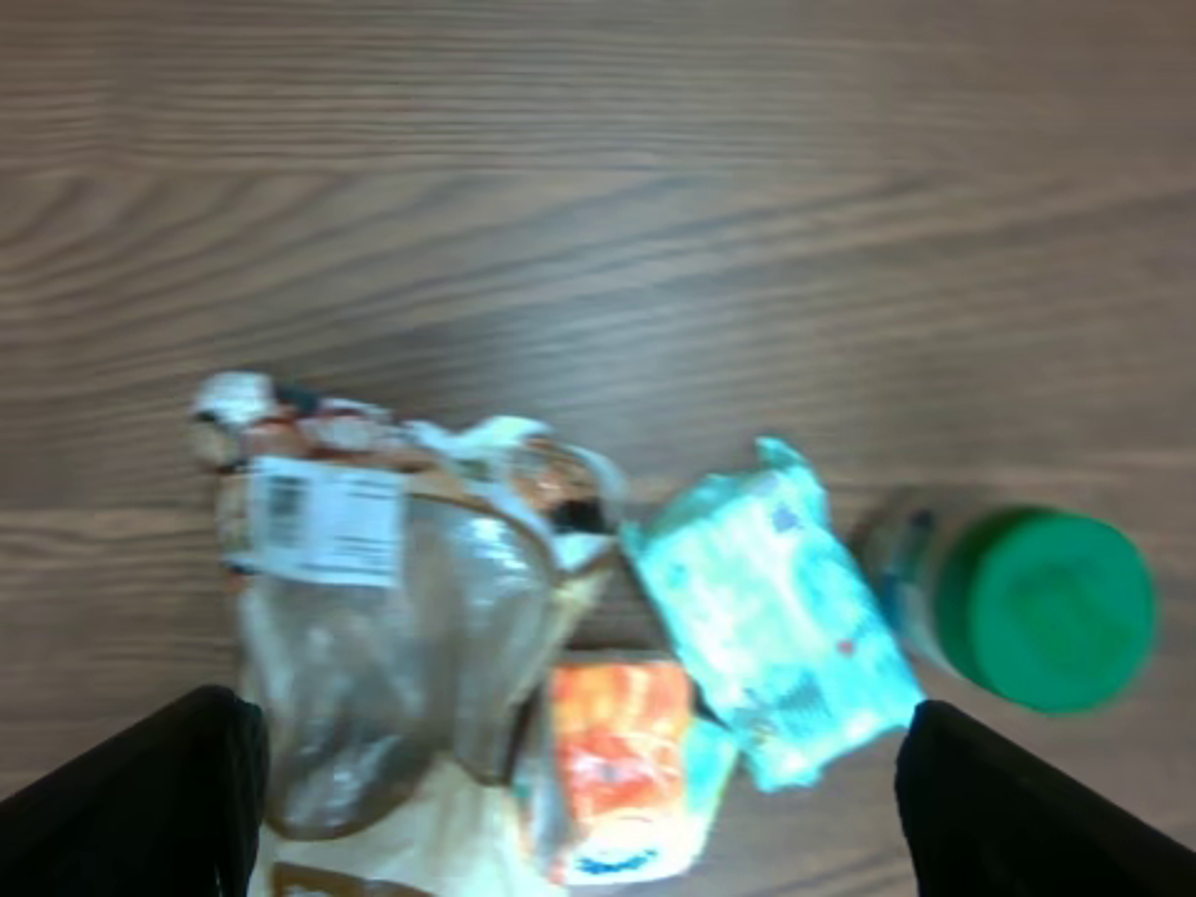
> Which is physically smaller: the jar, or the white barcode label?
the white barcode label
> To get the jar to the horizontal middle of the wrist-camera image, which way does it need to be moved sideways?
left
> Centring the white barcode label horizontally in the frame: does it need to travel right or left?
right
